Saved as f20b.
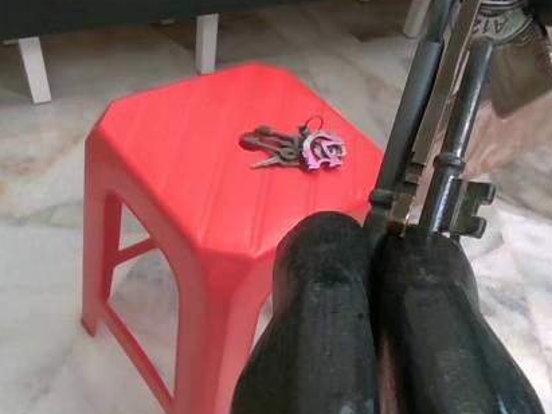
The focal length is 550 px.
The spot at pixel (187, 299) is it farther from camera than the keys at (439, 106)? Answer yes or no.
Yes.
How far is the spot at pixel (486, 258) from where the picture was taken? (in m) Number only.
1.167
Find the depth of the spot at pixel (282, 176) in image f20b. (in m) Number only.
0.592
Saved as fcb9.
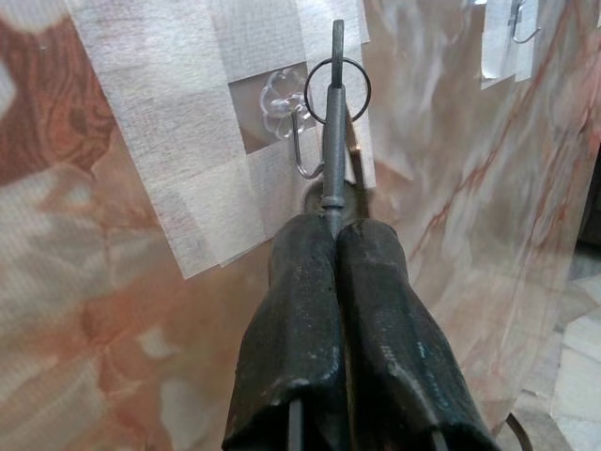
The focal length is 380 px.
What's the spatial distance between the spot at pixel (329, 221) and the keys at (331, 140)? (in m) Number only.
0.028
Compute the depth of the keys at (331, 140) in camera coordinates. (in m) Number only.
0.121
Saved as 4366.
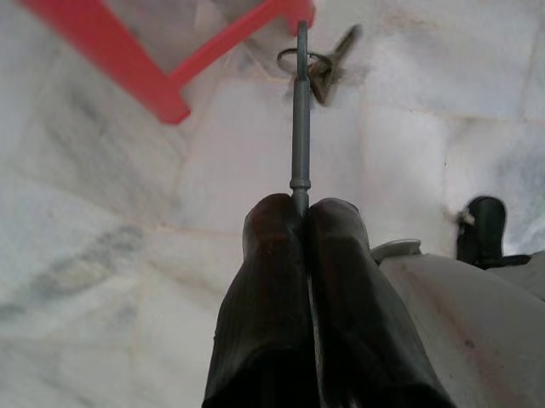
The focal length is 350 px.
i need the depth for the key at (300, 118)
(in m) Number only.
0.103
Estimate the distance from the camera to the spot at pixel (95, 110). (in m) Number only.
0.681
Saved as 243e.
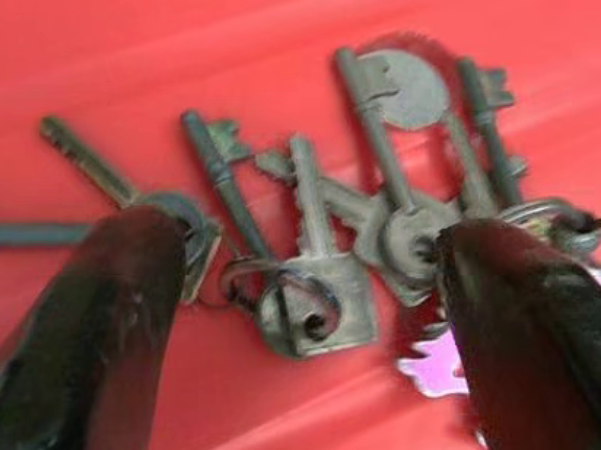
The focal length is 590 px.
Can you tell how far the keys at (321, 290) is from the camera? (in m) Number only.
0.133
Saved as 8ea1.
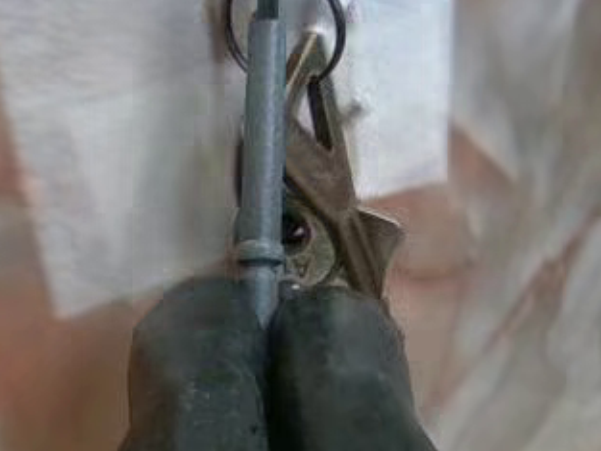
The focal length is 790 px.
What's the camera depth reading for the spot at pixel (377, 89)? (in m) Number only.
0.156
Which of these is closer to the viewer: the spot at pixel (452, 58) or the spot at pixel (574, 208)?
spot at pixel (452, 58)
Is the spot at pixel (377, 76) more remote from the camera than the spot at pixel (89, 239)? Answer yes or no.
Yes.
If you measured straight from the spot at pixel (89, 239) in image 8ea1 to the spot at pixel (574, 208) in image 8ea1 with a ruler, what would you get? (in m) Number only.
0.176
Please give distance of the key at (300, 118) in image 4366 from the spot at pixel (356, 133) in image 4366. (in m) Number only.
0.558
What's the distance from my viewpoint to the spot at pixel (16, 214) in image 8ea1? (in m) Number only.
0.106
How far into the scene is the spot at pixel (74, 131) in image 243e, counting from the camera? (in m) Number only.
0.140
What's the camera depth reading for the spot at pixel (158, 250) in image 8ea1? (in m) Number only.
0.126
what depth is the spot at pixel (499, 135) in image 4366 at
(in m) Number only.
0.617
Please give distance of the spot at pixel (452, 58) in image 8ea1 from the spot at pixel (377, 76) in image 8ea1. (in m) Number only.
0.026
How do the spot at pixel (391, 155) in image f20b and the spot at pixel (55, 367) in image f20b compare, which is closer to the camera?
spot at pixel (391, 155) in image f20b
